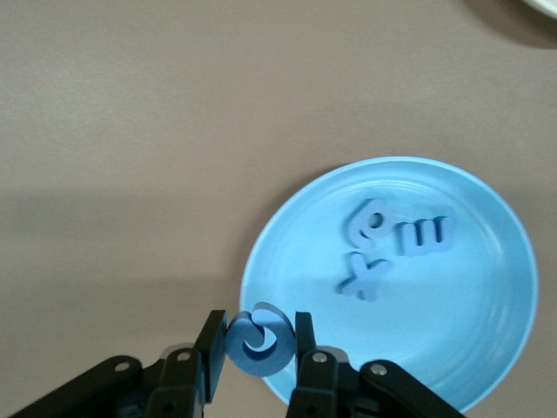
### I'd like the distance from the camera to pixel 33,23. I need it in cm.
Its depth is about 21 cm.

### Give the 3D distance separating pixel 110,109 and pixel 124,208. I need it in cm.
Around 7 cm.

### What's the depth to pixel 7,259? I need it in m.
Roughly 0.24 m.

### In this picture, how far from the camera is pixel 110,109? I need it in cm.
Close to 22 cm.

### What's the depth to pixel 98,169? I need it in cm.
Close to 23 cm.

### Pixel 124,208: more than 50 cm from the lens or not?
no

